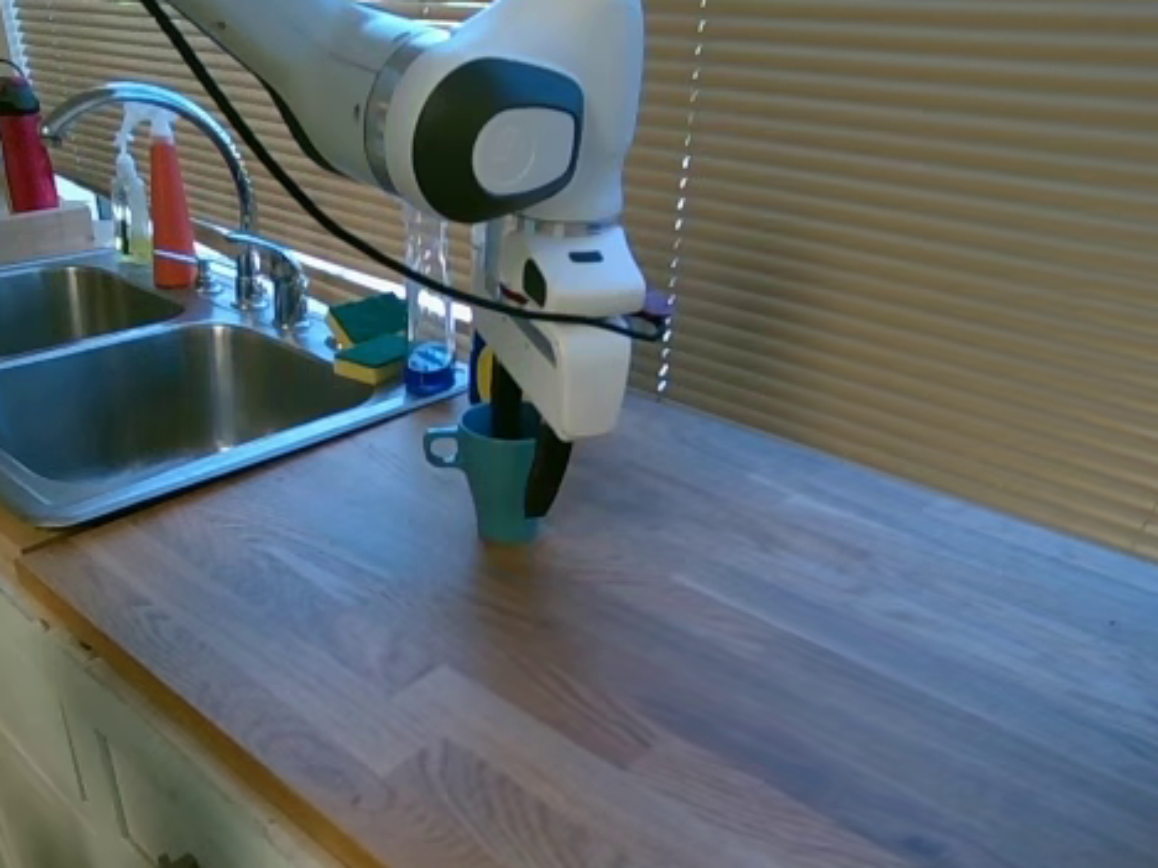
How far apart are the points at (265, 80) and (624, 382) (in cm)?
27.4
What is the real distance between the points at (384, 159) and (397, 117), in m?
0.026
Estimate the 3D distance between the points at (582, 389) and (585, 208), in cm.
10.8
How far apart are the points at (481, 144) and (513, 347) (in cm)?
19.3
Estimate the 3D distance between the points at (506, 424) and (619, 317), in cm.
17.4
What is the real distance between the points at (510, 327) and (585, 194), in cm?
12.1
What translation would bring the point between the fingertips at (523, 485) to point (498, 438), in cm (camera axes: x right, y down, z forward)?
-1.9, -3.8, 1.1
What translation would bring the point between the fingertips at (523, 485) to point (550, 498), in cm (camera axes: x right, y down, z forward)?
1.7, 1.2, -4.0
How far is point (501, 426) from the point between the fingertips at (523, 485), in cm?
4.9
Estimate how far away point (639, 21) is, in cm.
54.2
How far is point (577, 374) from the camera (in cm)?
58.9
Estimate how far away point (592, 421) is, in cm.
60.9
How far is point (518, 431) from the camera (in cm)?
76.0
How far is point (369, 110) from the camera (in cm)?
52.5
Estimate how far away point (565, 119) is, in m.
0.522
